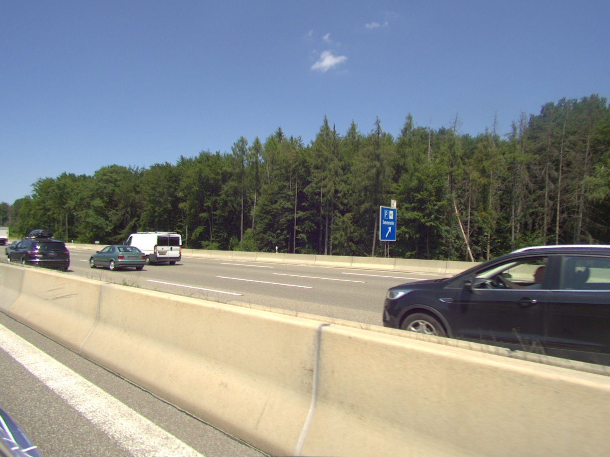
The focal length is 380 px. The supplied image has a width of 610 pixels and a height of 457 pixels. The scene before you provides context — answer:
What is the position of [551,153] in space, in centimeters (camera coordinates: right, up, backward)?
(2899, 859, -4517)

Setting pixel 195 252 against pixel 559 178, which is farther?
pixel 559 178

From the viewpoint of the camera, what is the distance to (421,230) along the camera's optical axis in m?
51.4

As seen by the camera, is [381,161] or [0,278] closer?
[0,278]

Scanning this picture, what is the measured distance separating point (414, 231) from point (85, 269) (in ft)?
130

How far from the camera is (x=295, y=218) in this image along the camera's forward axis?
69881 millimetres

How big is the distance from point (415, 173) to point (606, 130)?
20.1m

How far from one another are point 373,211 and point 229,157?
34003mm

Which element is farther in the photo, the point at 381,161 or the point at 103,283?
the point at 381,161

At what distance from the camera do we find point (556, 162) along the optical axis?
53.6 meters

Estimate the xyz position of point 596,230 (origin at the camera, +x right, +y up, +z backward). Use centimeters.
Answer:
(3448, -26, -4541)

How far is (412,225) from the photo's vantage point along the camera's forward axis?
160 ft

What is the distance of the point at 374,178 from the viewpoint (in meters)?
54.6

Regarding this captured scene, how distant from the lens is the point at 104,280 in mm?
15834

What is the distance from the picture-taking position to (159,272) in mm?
19583

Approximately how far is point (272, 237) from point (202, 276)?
49059 mm

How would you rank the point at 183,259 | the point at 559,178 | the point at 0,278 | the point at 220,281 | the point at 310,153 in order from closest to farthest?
1. the point at 0,278
2. the point at 220,281
3. the point at 183,259
4. the point at 559,178
5. the point at 310,153

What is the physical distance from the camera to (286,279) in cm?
1850

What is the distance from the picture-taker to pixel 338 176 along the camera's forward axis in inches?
2703

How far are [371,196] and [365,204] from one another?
5.89m

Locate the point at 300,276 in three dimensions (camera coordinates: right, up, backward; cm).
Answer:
(-22, -252, -2059)

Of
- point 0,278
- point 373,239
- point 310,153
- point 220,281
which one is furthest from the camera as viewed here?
point 310,153

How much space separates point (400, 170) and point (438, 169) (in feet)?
34.3
